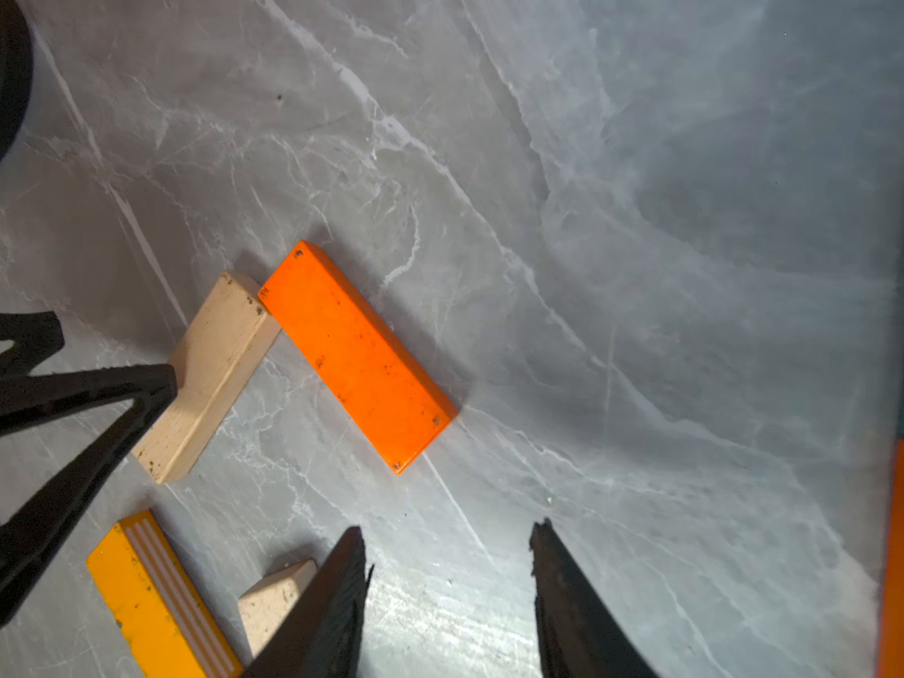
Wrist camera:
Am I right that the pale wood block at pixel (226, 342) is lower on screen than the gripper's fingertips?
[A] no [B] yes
[A] no

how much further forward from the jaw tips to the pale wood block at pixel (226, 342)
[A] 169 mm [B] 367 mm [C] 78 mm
[C] 78 mm

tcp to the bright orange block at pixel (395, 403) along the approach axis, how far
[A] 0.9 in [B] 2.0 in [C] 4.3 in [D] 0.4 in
[B] 2.0 in

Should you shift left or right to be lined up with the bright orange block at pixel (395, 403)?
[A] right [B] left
[B] left

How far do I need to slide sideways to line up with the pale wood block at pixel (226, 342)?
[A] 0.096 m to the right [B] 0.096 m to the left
[B] 0.096 m to the left

